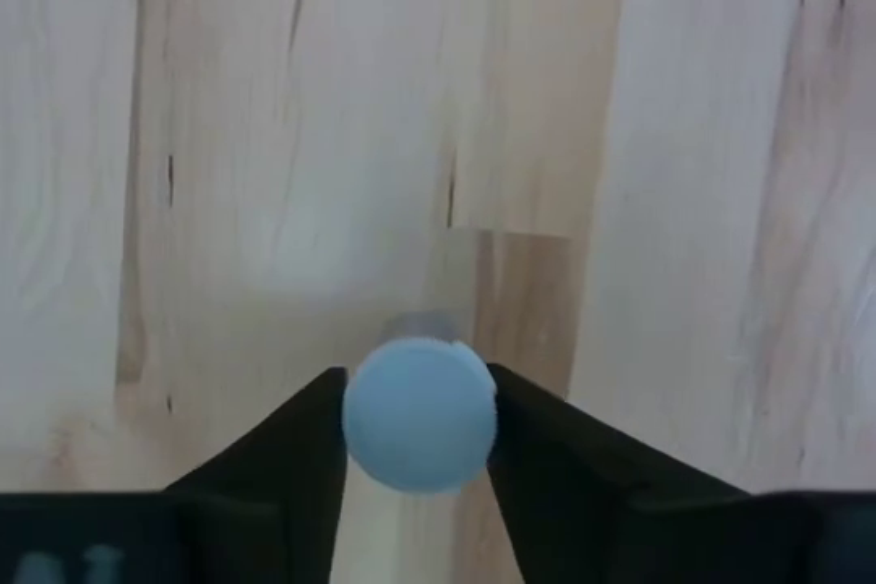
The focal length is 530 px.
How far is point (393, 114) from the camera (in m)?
0.145
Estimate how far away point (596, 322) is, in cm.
14.6
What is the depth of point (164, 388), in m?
0.156
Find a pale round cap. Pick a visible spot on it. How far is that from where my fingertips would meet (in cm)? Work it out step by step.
Where the fingertips would meet: at (410, 389), depth ≈ 11.0 cm
Pale round cap: at (420, 411), depth ≈ 8.6 cm
Forward = object depth - fingertip depth = 8.6 - 11.0 = -2.4 cm
Right of the fingertips ≈ 0.0 cm
Down from the fingertips ≈ 0.0 cm
Total distance = sqrt(forward^2 + right^2 + down^2) = sqrt((-2.4)^2 + 0.0^2 + 0.0^2) = 2.4 cm
